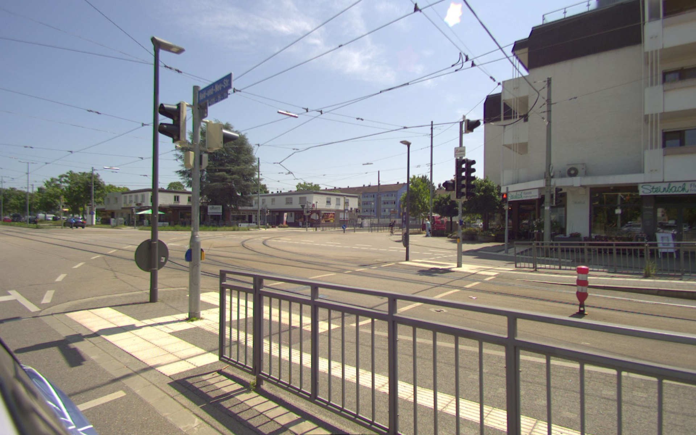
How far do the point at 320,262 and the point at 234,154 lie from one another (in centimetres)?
5484

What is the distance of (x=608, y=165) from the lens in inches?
721

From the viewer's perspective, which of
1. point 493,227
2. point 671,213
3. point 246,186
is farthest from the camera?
point 246,186

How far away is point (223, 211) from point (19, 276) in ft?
194

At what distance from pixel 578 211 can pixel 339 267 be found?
48.2 feet

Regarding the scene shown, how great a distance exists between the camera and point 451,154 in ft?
41.7

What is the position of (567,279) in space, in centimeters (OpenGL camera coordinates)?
(578, -159, -932)

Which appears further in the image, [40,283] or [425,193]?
[425,193]

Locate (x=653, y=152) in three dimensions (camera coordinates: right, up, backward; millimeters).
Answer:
(13639, 2705, -15878)

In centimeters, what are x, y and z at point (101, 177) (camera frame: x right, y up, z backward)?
(-4864, 756, -7299)

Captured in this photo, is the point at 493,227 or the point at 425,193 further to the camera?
the point at 425,193

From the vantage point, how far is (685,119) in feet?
54.2

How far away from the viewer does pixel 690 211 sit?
18241 mm

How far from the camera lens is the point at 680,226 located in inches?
655

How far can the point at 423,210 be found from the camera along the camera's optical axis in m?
46.4

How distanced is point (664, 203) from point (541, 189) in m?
5.18

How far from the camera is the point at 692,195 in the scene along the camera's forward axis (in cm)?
1732

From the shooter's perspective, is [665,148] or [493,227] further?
[493,227]

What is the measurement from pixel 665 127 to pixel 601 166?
9.39 ft

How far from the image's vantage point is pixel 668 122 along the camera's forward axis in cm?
1688

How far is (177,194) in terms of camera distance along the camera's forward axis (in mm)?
72307

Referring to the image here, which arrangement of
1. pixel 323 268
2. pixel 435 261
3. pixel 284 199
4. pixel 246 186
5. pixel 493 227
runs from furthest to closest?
pixel 284 199 → pixel 246 186 → pixel 493 227 → pixel 435 261 → pixel 323 268

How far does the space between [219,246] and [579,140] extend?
19.9m
